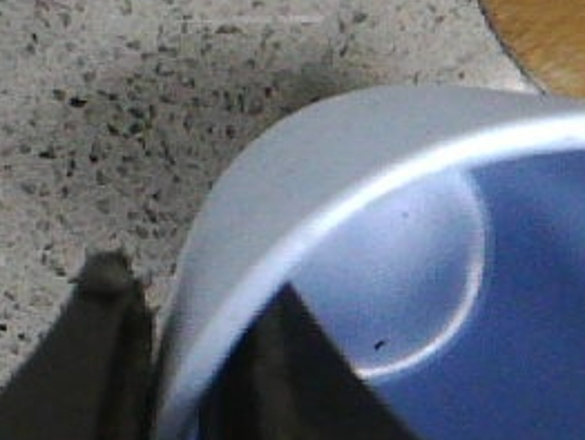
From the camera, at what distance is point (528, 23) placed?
0.201m

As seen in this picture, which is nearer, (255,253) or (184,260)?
(255,253)

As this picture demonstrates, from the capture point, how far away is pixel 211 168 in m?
0.207

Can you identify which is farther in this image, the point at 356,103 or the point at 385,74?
the point at 385,74

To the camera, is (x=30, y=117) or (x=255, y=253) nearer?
(x=255, y=253)

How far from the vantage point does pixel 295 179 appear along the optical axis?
0.385ft

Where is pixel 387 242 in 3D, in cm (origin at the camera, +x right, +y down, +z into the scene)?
(1.6, 0.4, 19.4)

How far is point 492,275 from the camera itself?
196 millimetres

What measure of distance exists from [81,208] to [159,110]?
0.024 metres

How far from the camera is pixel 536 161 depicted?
166 millimetres

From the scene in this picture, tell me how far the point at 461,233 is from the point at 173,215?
0.172 feet

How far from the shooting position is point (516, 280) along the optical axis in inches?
7.42

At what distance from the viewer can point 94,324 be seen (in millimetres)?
102

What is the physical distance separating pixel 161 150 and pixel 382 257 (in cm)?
4.6

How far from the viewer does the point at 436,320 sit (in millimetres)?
201

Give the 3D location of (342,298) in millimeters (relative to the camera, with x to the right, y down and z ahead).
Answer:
(9, 13, 196)

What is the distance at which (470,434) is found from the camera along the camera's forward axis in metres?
0.184

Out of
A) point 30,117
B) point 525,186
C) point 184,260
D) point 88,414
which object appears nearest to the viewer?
point 88,414

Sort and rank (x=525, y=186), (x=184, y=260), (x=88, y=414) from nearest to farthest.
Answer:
(x=88, y=414)
(x=184, y=260)
(x=525, y=186)

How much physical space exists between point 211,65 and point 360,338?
57mm

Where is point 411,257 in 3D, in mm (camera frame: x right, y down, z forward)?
(21, 6, 196)

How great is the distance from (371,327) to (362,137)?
86 mm
